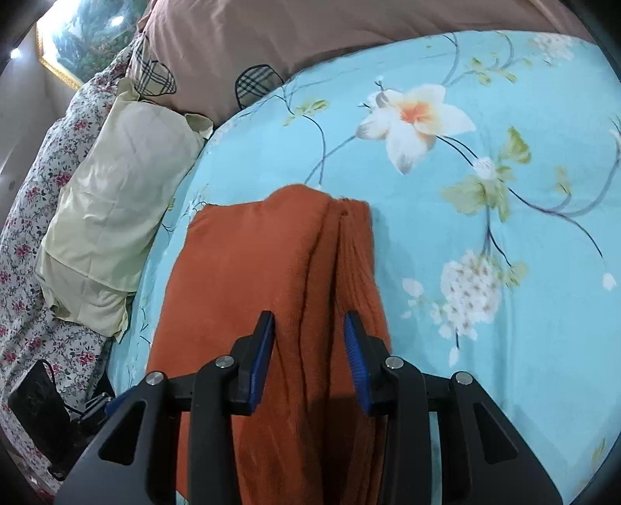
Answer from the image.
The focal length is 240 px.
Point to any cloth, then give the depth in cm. (272, 291), 13.5 cm
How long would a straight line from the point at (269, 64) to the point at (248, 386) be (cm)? 42.8
